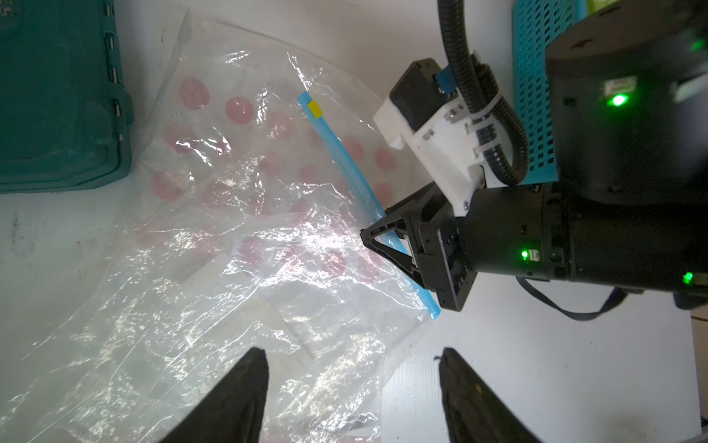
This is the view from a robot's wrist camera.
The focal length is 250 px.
What is the separation between the fingertips and the blue zip strip at (333, 140)? Report lengths in cm. Round it.
Answer:
Close to 21 cm.
